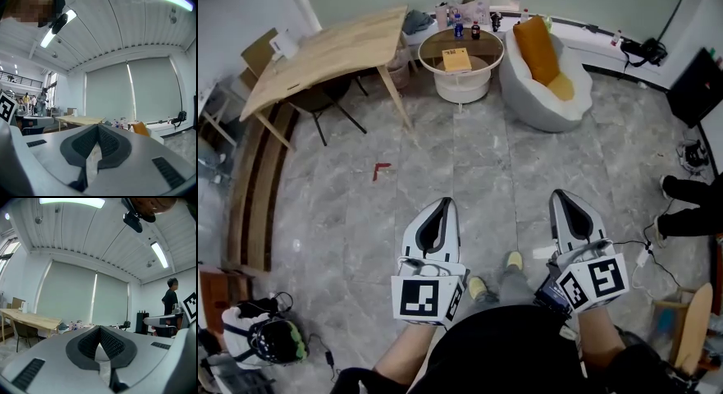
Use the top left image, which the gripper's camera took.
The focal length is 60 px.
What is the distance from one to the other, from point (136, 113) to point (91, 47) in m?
2.520

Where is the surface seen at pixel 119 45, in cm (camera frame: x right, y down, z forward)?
(72.2, -172.1, 145.4)

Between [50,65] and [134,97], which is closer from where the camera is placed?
[134,97]

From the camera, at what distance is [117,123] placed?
1.377 metres

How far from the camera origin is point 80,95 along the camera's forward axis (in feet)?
7.514

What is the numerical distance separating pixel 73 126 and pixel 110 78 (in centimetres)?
188.4

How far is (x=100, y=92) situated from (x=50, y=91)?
5.563 m

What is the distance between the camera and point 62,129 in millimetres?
2062

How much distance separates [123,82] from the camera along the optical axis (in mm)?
1792

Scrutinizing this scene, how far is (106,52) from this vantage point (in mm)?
1803

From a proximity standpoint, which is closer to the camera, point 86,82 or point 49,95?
point 86,82

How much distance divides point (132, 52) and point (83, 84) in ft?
7.169

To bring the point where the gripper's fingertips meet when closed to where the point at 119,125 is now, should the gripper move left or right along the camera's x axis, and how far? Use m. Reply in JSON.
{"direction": "right", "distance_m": 0.633}

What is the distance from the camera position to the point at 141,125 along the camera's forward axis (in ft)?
3.536

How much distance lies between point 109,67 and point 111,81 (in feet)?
1.935

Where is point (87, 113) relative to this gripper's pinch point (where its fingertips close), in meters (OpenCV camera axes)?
(-0.428, 0.559, 2.166)

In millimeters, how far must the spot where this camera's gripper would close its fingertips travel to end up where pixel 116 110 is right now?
1858

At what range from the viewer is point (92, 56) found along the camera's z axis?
6.433 ft

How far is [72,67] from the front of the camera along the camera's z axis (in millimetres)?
2586

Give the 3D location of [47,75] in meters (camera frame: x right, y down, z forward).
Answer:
(-6.565, -2.899, 5.919)

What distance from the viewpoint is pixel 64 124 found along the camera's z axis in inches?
100.81

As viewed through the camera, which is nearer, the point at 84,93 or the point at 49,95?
the point at 84,93

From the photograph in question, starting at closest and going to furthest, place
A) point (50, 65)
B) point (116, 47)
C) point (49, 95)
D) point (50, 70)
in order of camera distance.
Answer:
point (116, 47), point (50, 65), point (50, 70), point (49, 95)

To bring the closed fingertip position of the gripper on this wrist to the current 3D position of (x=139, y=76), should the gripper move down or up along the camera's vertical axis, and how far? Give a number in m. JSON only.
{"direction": "up", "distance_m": 0.726}

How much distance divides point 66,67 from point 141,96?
3394mm

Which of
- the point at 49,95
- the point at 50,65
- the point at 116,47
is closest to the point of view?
the point at 116,47

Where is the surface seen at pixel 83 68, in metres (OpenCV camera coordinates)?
(-0.644, -1.330, 2.389)
